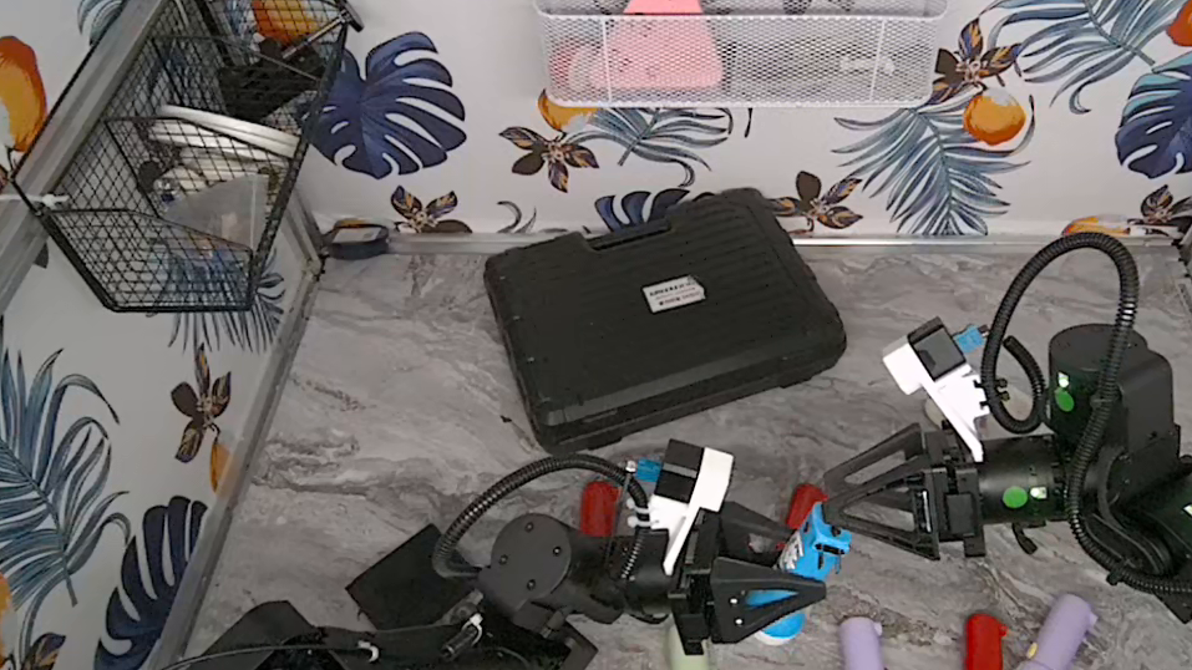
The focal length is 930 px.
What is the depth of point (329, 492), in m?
1.005
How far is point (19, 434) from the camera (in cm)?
74.8
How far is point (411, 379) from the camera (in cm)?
111.3
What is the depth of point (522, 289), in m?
1.102
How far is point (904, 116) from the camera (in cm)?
113.1
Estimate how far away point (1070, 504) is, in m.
0.571
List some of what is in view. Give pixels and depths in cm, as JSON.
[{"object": "dark tape roll", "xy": [359, 239], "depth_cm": 123.8}, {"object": "black plastic tool case", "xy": [614, 329], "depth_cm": 106.8}, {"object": "pink triangle item", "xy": [663, 42], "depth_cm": 91.2}, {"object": "black wire basket", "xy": [160, 182], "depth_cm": 85.3}, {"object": "small black box", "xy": [386, 587], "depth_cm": 91.3}]
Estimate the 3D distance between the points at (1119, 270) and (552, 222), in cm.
89.2
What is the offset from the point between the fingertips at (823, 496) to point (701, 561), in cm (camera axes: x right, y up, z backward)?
-8.6, -4.2, 1.5
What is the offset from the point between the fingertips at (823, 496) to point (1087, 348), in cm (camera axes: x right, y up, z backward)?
15.4, 10.4, 7.8
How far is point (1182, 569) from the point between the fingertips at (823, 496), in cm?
22.7
